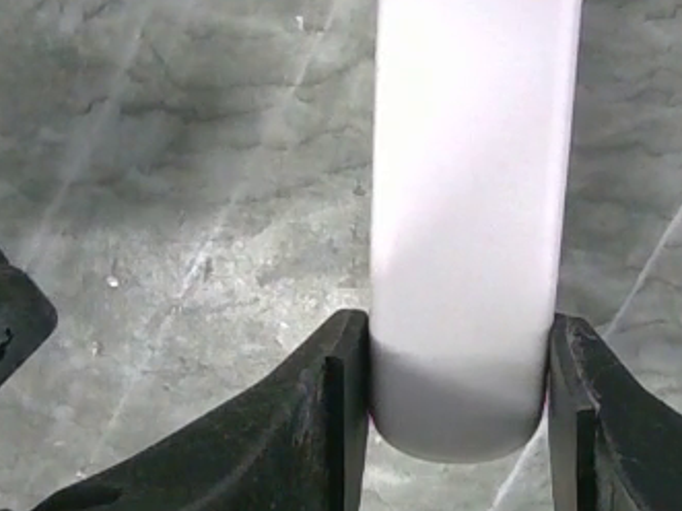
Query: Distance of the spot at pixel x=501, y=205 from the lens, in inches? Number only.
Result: 5.0
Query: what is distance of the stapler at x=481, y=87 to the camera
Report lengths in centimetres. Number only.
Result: 12.2
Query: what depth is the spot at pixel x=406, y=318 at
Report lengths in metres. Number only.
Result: 0.133
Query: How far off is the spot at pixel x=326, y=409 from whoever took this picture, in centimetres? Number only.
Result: 12.2
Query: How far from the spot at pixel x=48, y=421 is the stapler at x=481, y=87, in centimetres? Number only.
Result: 12.5
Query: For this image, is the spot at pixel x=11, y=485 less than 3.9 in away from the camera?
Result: No.
